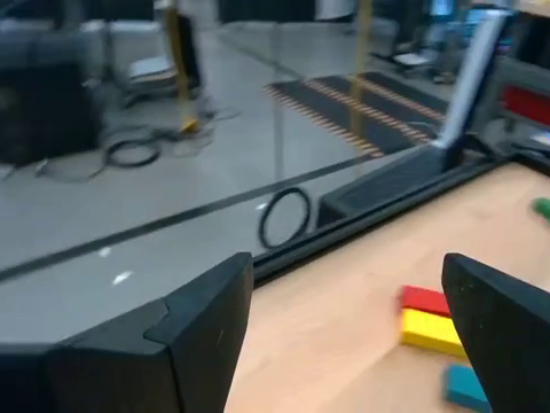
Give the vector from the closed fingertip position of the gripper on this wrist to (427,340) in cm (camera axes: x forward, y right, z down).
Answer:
(17.8, 10.2, 8.7)

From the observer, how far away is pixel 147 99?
9.403ft

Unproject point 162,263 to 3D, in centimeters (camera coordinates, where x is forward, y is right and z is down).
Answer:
(151.7, -44.1, 22.5)

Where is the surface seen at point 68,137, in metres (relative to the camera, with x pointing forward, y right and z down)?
(2.103, -1.101, -0.371)

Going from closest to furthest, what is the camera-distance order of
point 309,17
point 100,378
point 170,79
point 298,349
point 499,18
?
point 100,378 < point 298,349 < point 499,18 < point 170,79 < point 309,17

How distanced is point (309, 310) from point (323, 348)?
3.8 centimetres

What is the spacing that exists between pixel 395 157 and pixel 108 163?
1724 mm

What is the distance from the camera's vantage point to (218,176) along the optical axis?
2.070 meters

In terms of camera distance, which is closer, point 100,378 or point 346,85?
point 100,378

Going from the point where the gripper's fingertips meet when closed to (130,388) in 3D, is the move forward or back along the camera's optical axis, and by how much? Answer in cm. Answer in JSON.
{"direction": "back", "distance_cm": 5.6}

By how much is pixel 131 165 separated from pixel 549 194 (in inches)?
78.33

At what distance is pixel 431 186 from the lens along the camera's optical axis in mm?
474

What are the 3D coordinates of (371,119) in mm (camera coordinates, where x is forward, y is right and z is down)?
(2873, 767, -682)

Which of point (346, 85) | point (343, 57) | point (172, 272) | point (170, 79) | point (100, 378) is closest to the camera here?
point (100, 378)

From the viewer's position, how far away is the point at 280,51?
4314 mm

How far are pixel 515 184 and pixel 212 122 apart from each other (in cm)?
232.9

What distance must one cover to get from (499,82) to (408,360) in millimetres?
2279

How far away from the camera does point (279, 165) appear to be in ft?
7.235

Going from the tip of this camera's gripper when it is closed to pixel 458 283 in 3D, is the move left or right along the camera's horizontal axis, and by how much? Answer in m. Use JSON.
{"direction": "right", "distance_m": 0.026}

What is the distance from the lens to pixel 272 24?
5.258 meters

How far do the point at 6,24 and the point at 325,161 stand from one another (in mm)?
1798

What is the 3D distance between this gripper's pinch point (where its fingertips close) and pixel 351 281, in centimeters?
25.0

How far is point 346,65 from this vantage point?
407.7 centimetres

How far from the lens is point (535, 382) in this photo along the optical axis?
63mm

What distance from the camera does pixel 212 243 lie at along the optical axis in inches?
63.77

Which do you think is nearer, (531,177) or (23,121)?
(531,177)

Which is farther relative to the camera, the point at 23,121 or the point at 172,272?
the point at 23,121
